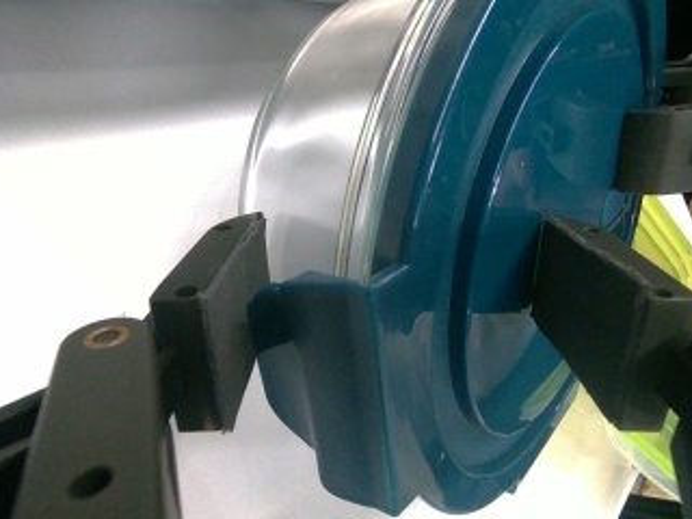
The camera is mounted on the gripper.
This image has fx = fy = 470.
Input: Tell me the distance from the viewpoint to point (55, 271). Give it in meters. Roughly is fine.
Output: 0.12 m
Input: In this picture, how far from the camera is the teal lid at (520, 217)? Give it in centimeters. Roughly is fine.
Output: 10 cm
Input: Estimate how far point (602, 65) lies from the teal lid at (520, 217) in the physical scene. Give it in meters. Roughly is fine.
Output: 0.05 m
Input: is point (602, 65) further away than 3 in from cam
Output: yes
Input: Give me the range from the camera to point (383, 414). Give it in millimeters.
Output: 80 mm
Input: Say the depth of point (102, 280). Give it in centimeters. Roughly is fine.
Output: 13 cm
